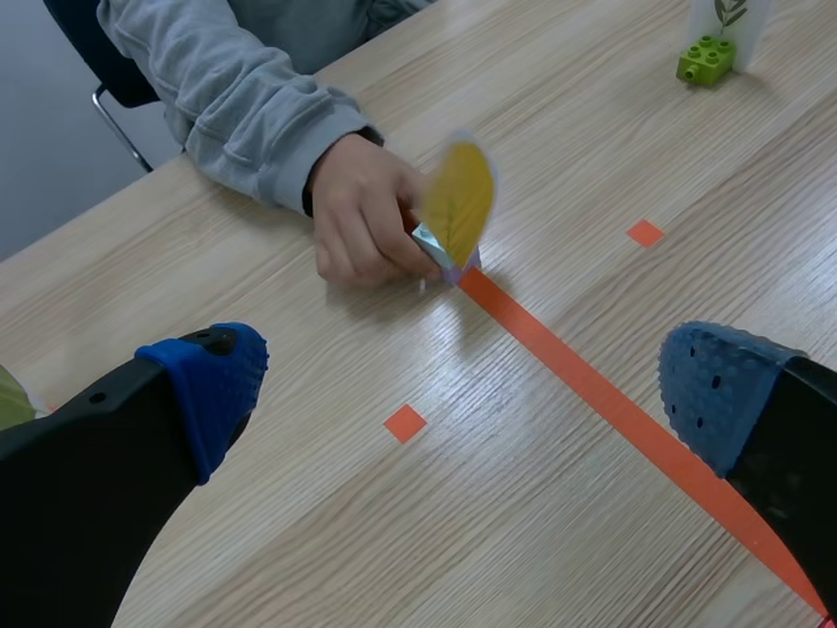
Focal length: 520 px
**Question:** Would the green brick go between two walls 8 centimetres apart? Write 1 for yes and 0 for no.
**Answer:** 1

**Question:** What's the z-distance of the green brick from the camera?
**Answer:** Approx. 39.4 centimetres

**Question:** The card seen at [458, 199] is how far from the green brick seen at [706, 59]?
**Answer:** Approx. 25.7 centimetres

